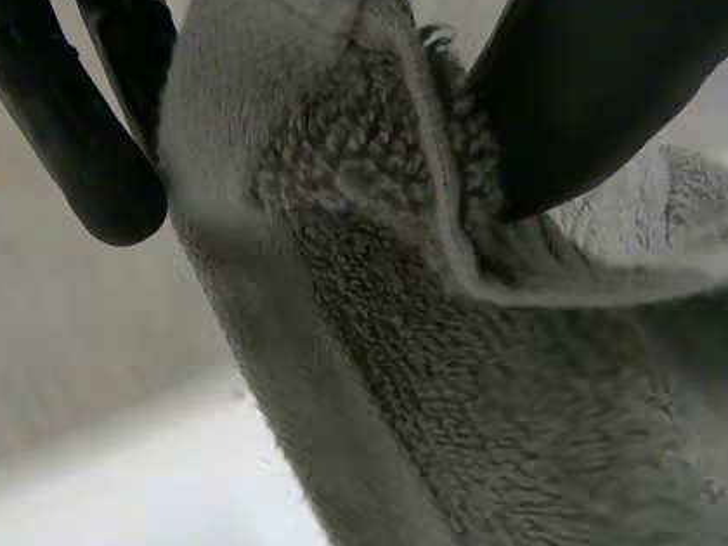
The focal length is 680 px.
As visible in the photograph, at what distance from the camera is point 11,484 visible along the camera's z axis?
1.842ft

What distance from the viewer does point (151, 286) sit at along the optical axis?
60.9 centimetres

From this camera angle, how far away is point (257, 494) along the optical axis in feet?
1.521

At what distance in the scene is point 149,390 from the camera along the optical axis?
62.9 centimetres

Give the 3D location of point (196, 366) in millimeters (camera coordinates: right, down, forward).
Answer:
(-159, 89, 642)

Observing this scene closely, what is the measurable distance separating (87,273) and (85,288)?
0.014 metres

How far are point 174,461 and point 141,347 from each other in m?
0.130

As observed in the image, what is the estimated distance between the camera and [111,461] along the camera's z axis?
556mm

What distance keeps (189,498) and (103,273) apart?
221 mm

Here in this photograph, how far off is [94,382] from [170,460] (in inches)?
4.96

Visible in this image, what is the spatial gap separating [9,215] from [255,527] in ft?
1.081

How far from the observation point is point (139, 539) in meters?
0.452

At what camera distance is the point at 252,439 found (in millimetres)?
529

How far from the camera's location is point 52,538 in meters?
0.478

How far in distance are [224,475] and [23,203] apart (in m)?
0.282

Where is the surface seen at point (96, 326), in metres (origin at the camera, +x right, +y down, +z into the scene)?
(-0.240, 0.048, 0.597)

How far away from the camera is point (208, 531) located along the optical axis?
17.43 inches

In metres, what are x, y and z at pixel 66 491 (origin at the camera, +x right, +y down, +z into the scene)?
(-0.236, 0.173, 0.532)
